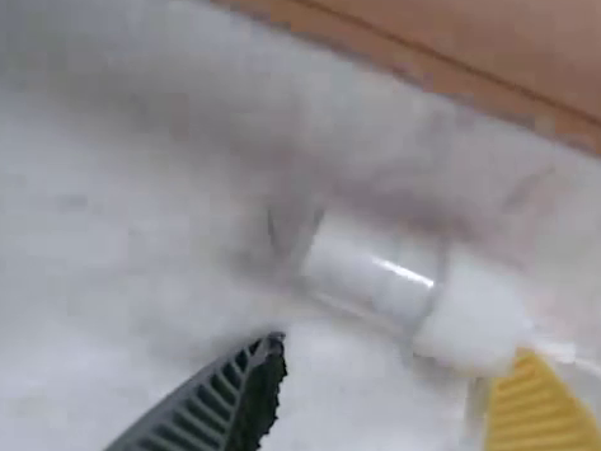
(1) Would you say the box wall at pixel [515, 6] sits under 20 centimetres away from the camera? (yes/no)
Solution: Yes
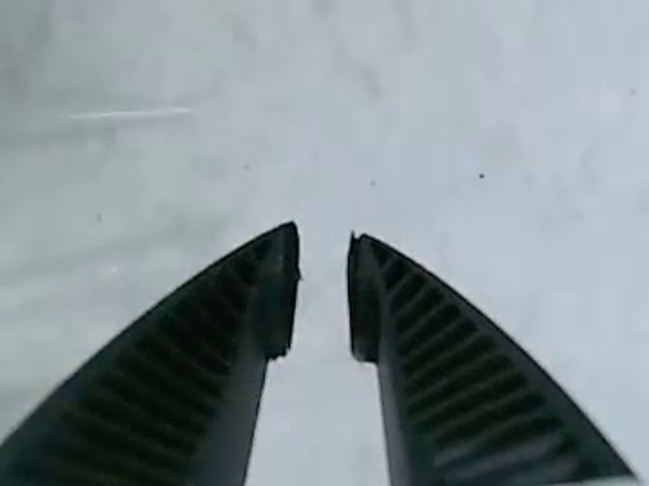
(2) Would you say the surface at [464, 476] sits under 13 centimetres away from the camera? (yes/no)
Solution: Yes
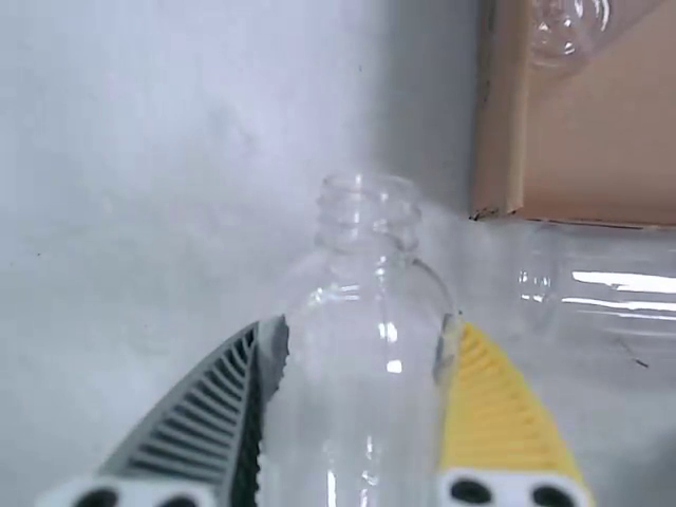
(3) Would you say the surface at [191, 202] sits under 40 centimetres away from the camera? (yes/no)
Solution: Yes
